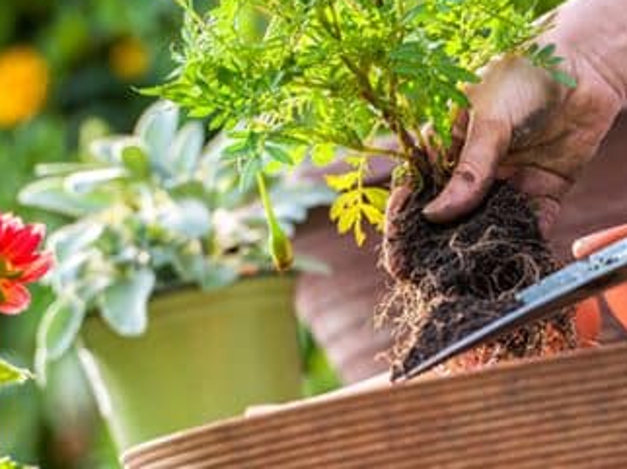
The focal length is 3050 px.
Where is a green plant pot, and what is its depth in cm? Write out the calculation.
Location: (195, 359)
Edge pixels: (96, 394), (295, 324)
Apparent span = √((295 − 96)² + (394 − 324)²) = 211 px
Actual span ≈ 13.9 cm
Depth = focal length × actual span ÷ apparent span = 3050 × 13.9 ÷ 211 = 200.9 cm
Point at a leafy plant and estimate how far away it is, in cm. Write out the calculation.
Location: (152, 222)
Edge pixels: (51, 273), (304, 180)
Apparent span = √((304 − 51)² + (273 − 180)²) = 270 px
Actual span ≈ 18.2 cm
Depth = focal length × actual span ÷ apparent span = 3050 × 18.2 ÷ 270 = 205.6 cm
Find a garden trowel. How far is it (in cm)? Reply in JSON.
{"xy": [612, 259], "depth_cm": 128.3}
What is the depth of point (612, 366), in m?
1.234
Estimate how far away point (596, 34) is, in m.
1.499
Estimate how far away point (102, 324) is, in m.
2.018
